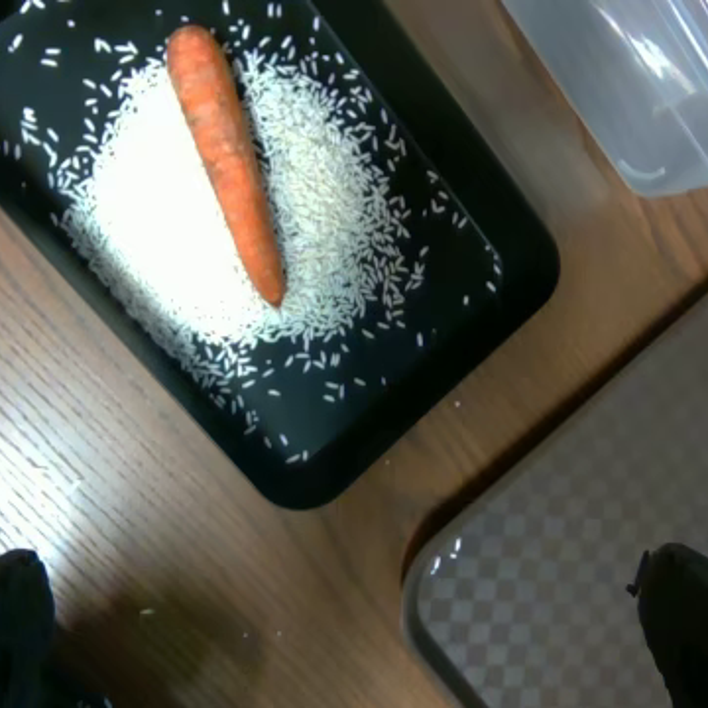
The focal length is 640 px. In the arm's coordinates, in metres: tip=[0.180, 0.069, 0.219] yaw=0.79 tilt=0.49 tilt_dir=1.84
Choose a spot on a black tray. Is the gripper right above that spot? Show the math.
Black tray: at (500, 252)
Going straight down, the gripper lands at: (219, 407)
Error right in the picture ~ 0.147 m
Error up in the picture ~ 0.081 m
Picture right, in the arm's axes = (cos(yaw), sin(yaw)) = (cos(0.79), sin(0.79)) = (0.704, 0.710)
Picture up, in the arm's axes = (-sin(yaw), cos(yaw)) = (-0.710, 0.704)
Move = error right * picture right + error up * picture up = 0.147 * (0.704, 0.710) + 0.081 * (-0.710, 0.704) = (0.046, 0.161) m
New position = tip + move = (0.180, 0.069) + (0.046, 0.161) = (0.226, 0.230) m
Length of the move = sqrt(0.046**2 + 0.161**2) = 0.167 m
Lined up (within 0.02 m)? 0.167 >= 0.02, so no
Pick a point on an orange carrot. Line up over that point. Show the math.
Orange carrot: at (199, 67)
Going straight down, the gripper lands at: (219, 407)
Error right in the picture ~ -0.013 m
Error up in the picture ~ 0.154 m
Picture right, in the arm's axes = (cos(yaw), sin(yaw)) = (cos(0.79), sin(0.79)) = (0.704, 0.710)
Picture up, in the arm's axes = (-sin(yaw), cos(yaw)) = (-0.710, 0.704)
Move = error right * picture right + error up * picture up = -0.013 * (0.704, 0.710) + 0.154 * (-0.710, 0.704) = (-0.118, 0.099) m
New position = tip + move = (0.180, 0.069) + (-0.118, 0.099) = (0.062, 0.168) m
Length of the move = sqrt((-0.118)**2 + 0.099**2) = 0.154 m
Lined up to begin with (within 0.02 m)? 0.154 >= 0.02, so no
